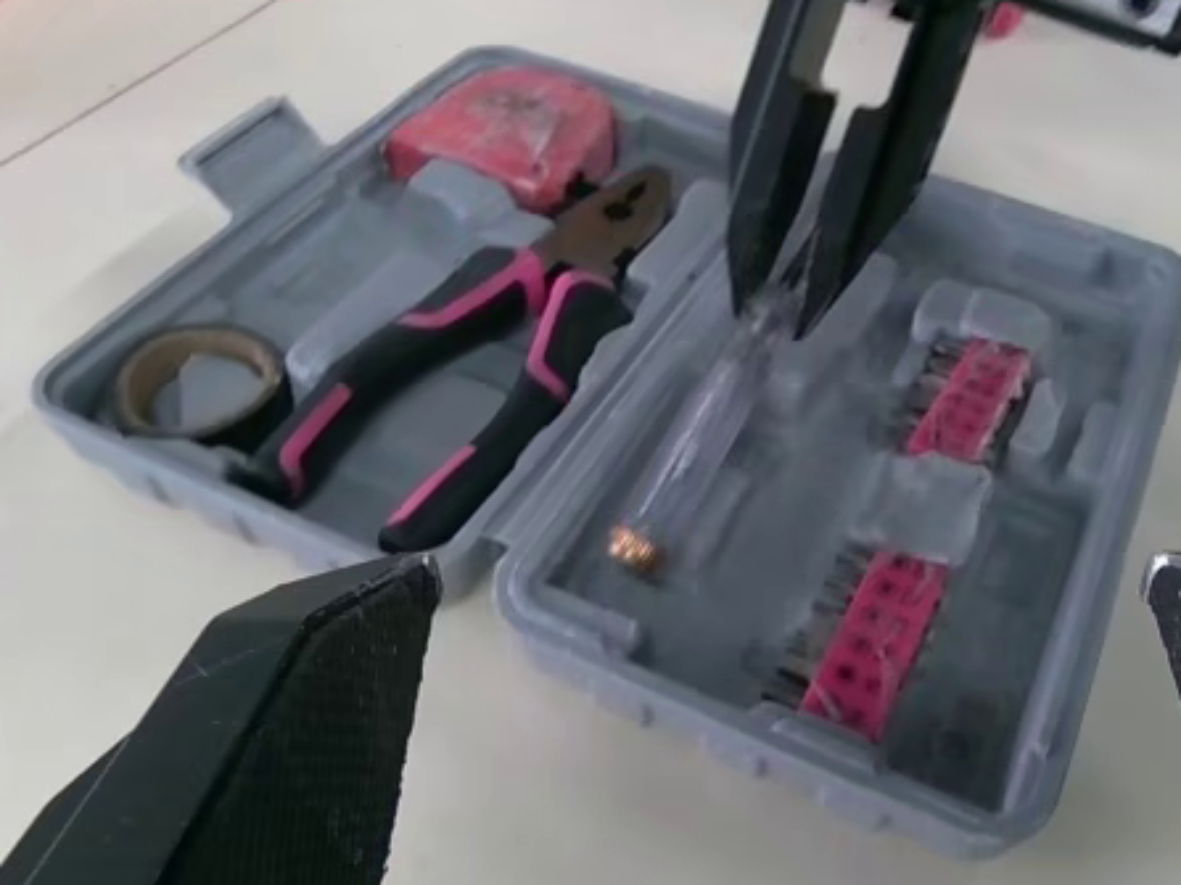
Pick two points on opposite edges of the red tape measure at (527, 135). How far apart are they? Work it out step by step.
True size: about 6.2 cm
Edge pixels: (420, 109), (613, 157)
Size in pixels = sqrt((613 - 420)^2 + (157 - 109)^2) = 199 px
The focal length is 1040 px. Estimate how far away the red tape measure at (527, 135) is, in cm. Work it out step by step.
Depth = focal length * true size / size in pixels = 1040 * 6.2 / 199 = 32.4 cm
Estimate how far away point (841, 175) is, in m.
0.220
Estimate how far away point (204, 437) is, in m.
0.239
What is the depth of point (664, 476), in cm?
24.2
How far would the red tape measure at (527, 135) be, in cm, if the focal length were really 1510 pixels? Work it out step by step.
Depth = focal length * true size / size in pixels = 1510 * 6.2 / 199 = 47.0 cm
